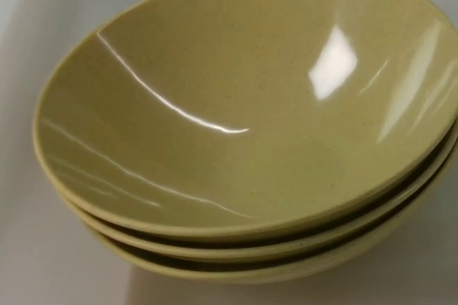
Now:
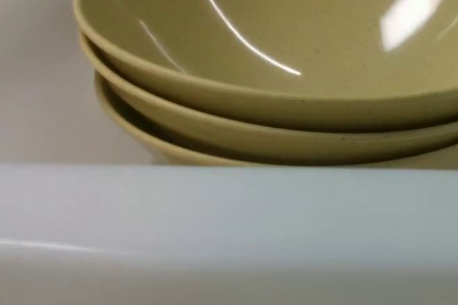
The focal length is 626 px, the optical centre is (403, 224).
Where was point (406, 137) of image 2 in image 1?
[354, 226]
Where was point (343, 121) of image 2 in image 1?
[298, 227]
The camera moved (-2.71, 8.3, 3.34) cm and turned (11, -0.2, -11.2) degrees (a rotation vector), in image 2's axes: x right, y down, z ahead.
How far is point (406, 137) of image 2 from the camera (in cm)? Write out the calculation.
In image 1: (354, 226)
Lens distortion: small
Corrected for the turn = (354, 226) rotated by (-11, 0.2, 11.2) degrees = (344, 337)
Disparity in y = 337 - 137 = 200 px
Pixels from centre = 337 - 224 = 113 px
Depth = (focal length * move down - pixels from centre * move ahead) / disparity = (626 * 8.3 - 113 * 3.34) / 200 = (5195.8 - 377.42) / 200 = 4818.38 / 200 = 24.1 cm
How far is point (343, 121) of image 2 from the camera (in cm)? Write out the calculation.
In image 1: (298, 227)
Lens distortion: small
Corrected for the turn = (298, 227) rotated by (-11, 0.2, 11.2) degrees = (288, 327)
Disparity in y = 327 - 121 = 206 px
Pixels from centre = 327 - 224 = 103 px
Depth = (focal length * move down - pixels from centre * move ahead) / disparity = (626 * 8.3 - 103 * 3.34) / 206 = (5195.8 - 344.02) / 206 = 4851.78 / 206 = 23.6 cm
